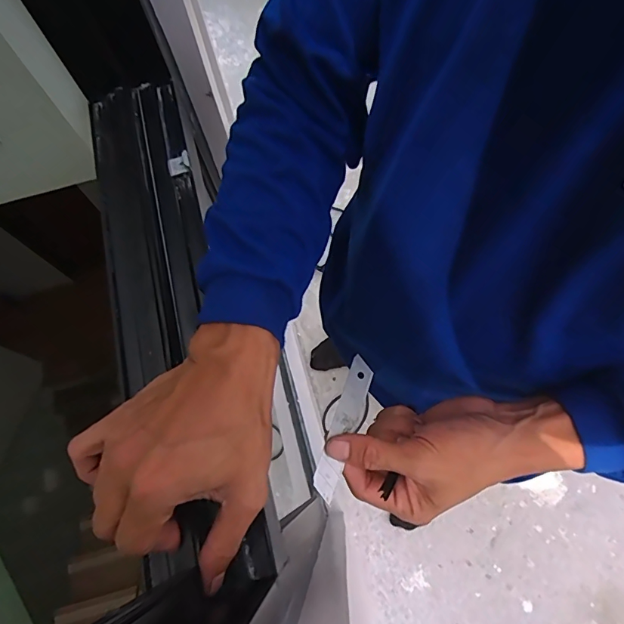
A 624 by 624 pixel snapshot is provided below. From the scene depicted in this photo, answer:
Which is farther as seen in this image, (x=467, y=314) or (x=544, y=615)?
(x=544, y=615)

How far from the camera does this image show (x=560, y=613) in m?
1.054

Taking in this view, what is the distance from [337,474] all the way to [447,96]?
0.796 ft

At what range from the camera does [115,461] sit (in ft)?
0.756

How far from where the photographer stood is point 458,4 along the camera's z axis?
0.690 ft

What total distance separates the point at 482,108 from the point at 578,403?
197mm

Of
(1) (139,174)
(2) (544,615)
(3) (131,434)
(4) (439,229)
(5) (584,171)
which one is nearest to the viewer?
(5) (584,171)

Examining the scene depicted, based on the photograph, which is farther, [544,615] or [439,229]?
[544,615]

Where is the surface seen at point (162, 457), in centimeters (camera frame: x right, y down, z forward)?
(-7.8, 7.6, 22.6)

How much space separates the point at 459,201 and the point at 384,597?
113.3 cm

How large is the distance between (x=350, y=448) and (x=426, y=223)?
0.159 m

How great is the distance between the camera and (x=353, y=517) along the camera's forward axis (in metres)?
1.160

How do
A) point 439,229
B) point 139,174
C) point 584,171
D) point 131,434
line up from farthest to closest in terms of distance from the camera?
point 139,174
point 439,229
point 131,434
point 584,171

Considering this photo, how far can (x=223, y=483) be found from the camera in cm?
23.9

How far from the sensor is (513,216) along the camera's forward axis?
0.231 metres

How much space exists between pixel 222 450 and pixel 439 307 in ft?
0.565

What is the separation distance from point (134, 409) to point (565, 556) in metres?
1.263

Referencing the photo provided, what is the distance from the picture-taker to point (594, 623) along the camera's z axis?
1.044 meters

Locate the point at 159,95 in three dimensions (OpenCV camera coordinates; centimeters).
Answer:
(-14.9, -21.2, 42.7)

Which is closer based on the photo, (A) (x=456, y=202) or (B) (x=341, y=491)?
(A) (x=456, y=202)

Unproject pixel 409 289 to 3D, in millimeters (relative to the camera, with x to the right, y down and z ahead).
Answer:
(75, -17, 336)

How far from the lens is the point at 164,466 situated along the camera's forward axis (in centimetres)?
22.4

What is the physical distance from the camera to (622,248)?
0.200 metres
